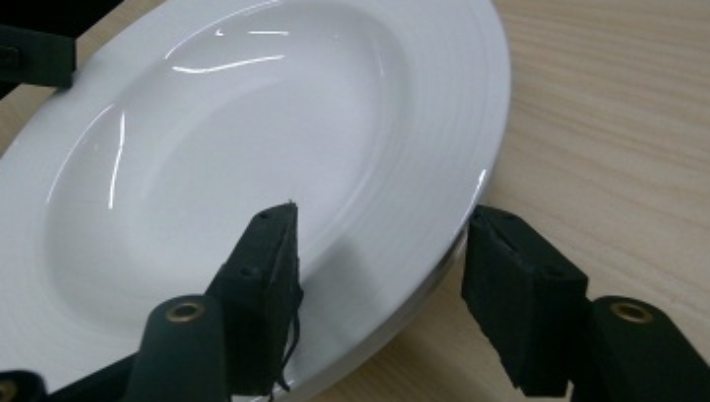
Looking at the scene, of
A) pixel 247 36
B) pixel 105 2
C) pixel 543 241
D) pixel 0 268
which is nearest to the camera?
pixel 543 241

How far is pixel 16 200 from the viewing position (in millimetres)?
180

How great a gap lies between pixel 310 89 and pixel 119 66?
0.103 meters

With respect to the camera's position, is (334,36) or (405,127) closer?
(405,127)

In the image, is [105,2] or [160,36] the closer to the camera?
[160,36]

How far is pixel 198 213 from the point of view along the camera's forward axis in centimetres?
18.2

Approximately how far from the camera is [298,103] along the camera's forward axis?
0.635 ft

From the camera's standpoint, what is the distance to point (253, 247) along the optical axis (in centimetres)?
8.0

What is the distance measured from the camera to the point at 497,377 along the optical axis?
131 millimetres

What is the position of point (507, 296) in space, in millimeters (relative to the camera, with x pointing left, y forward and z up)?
(-27, 77, -17)

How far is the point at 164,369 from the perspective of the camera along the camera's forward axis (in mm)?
55

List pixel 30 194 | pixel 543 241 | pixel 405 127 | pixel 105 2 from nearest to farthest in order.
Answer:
pixel 543 241 < pixel 405 127 < pixel 30 194 < pixel 105 2

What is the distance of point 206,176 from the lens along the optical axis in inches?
7.54

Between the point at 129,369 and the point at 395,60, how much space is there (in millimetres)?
135

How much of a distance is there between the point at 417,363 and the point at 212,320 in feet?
0.306

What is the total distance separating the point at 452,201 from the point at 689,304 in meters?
0.089

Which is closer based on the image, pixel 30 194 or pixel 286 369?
pixel 286 369

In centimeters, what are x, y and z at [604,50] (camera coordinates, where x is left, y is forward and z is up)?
(-10.7, 18.6, 6.5)

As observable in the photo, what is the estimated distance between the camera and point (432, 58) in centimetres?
13.9

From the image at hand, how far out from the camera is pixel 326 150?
17.5 centimetres

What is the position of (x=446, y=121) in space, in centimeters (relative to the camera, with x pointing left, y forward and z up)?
(-2.4, 11.4, 2.1)

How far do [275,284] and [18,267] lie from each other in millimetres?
143

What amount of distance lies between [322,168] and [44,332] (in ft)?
0.351
